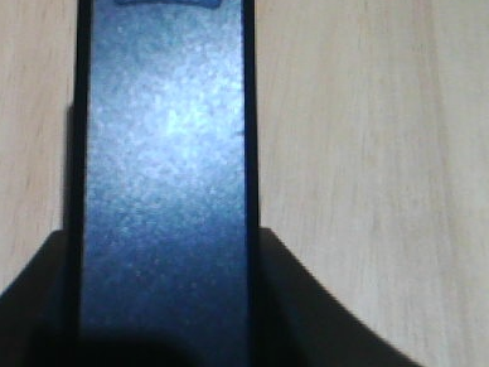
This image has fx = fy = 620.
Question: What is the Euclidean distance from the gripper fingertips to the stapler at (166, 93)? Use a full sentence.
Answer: The distance from the fingertips to the stapler at (166, 93) is 40 mm.

